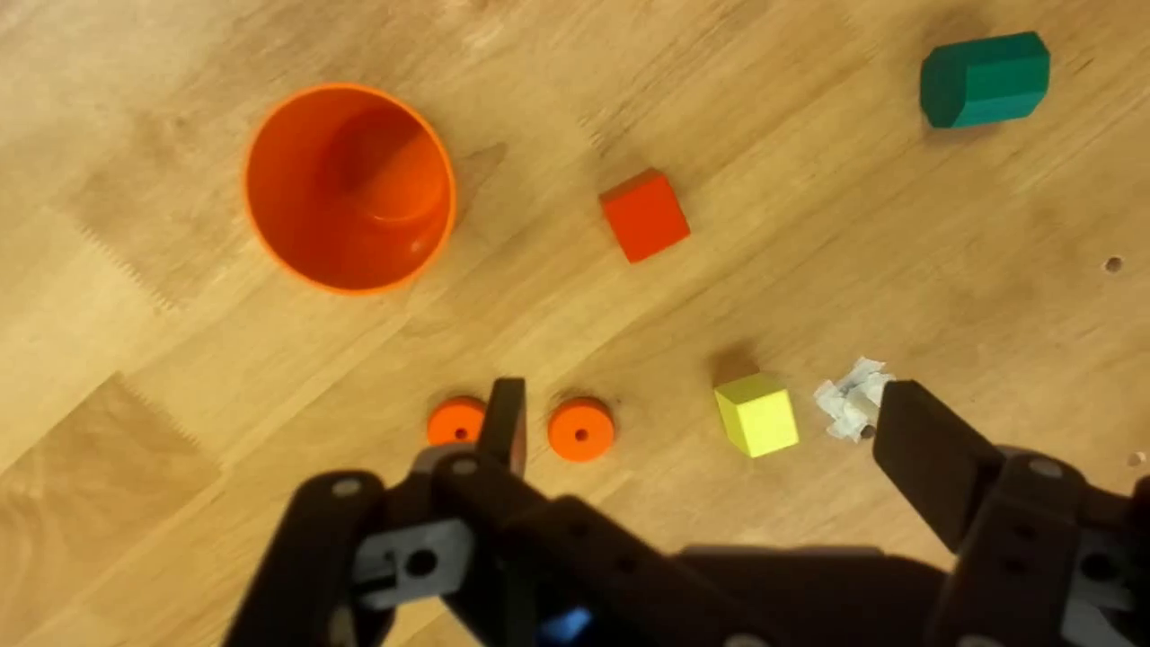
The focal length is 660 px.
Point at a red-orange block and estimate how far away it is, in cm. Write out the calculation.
Location: (641, 205)
Endpoints: (628, 181), (662, 249)
Apparent size = sqrt((662 - 628)^2 + (249 - 181)^2) = 76 px
Actual size ≈ 3.6 cm
Depth = focal length * actual size / apparent size = 660 * 3.6 / 76 = 31.3 cm
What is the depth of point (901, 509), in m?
0.408
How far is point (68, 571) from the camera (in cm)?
38.0
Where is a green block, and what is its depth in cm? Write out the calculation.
Location: (984, 75)
Endpoints: (979, 39), (992, 122)
Apparent size = sqrt((992 - 979)^2 + (122 - 39)^2) = 84 px
Actual size ≈ 3.7 cm
Depth = focal length * actual size / apparent size = 660 * 3.7 / 84 = 29.1 cm
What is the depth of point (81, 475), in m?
0.361
